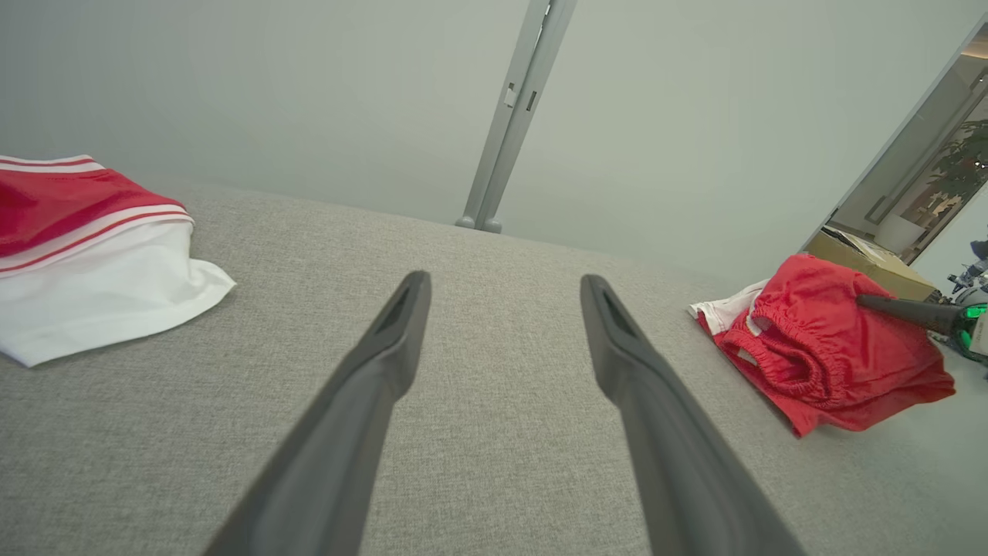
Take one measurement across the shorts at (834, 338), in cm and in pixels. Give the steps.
Physical size ≈ 14.0 cm
Edge pixels: (767, 398), (887, 292)
Size in the image = √((887 − 767)² + (398 − 292)²) = 160 px
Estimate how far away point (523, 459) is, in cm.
19.8
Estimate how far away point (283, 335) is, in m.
0.205
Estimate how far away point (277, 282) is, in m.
0.234
